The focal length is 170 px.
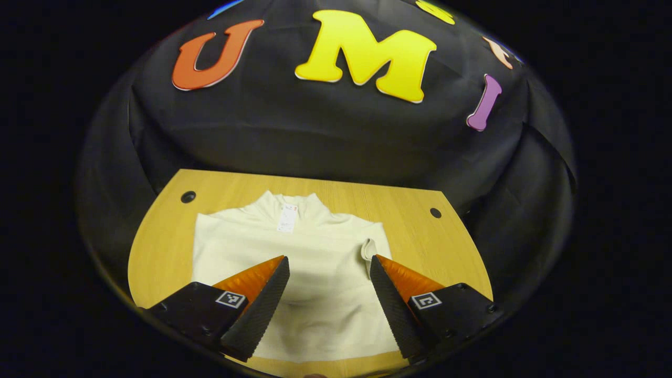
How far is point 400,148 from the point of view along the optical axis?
1.572 ft

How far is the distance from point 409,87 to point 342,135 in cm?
25.2

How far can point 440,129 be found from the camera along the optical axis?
0.432m

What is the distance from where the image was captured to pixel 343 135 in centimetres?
42.7

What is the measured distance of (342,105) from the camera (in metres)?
0.370

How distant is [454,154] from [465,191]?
0.692 ft

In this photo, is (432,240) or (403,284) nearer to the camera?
(403,284)

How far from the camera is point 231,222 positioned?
357 millimetres

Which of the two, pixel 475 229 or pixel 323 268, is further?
pixel 475 229

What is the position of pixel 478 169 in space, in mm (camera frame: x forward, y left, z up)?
(530, -627, 112)

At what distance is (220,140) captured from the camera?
0.391 meters

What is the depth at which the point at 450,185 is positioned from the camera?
603 mm

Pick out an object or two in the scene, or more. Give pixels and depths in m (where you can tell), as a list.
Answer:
- garment (320, 263): 0.333 m
- table (163, 236)

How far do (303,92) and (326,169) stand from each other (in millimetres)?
266

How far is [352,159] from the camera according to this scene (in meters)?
0.492

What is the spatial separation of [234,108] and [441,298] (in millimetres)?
528

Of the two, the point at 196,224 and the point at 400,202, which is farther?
the point at 400,202

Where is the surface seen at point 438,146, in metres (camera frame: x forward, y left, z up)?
(0.474, -0.352, 0.176)
